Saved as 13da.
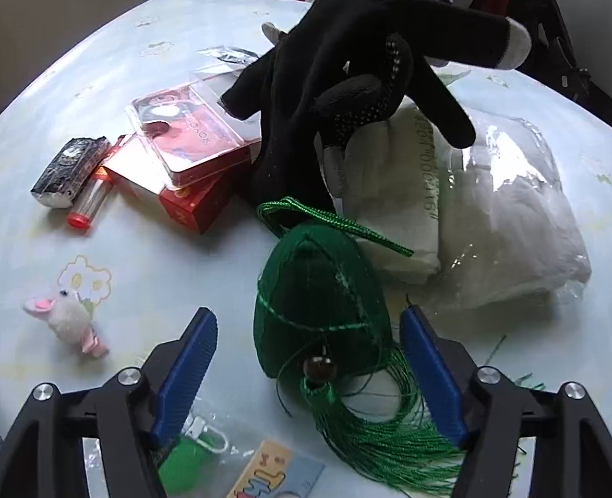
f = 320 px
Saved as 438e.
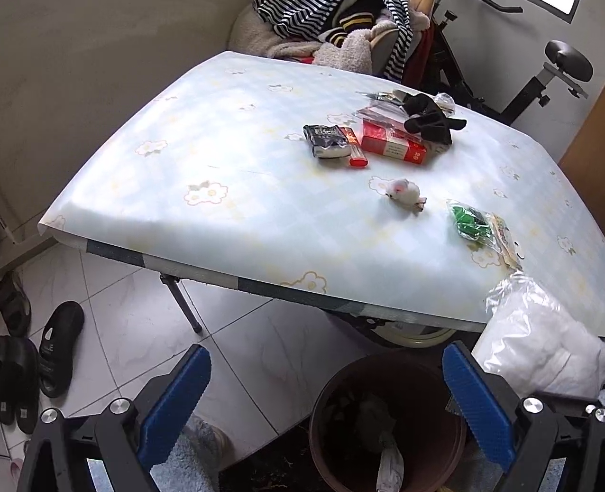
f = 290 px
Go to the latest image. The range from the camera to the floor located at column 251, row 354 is 0.669 meters.
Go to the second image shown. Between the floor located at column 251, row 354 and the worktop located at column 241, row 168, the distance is 0.499 meters.
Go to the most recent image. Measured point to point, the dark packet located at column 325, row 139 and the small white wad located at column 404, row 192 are 0.113 meters apart.
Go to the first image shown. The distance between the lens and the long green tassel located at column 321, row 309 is 0.104 meters.
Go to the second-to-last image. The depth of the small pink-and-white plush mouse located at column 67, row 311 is 0.132 meters.
